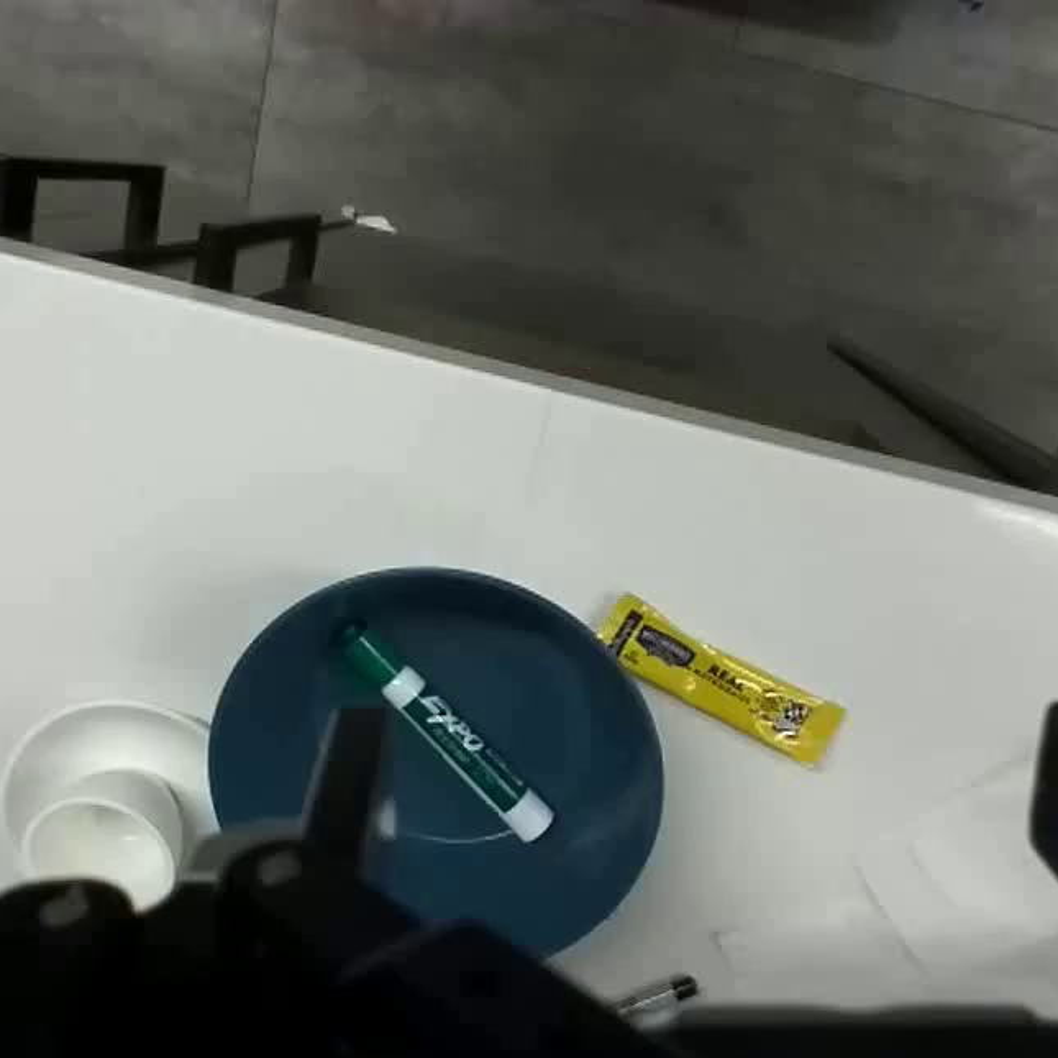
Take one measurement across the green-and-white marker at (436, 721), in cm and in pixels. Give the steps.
Real span: about 12.2 cm
Edge pixels: (349, 633), (545, 833)
Span in the image = sqrt((545 - 349)^2 + (833 - 633)^2) = 280 px
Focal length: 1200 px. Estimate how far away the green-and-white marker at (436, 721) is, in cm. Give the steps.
Distance from the camera = focal length * real span / span in the image = 1200 * 12.2 / 280 = 52.3 cm
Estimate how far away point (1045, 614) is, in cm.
48.6
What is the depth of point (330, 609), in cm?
48.3
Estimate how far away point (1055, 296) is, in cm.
131.6
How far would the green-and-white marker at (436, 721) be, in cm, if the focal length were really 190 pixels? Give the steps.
Distance from the camera = focal length * real span / span in the image = 190 * 12.2 / 280 = 8.3 cm
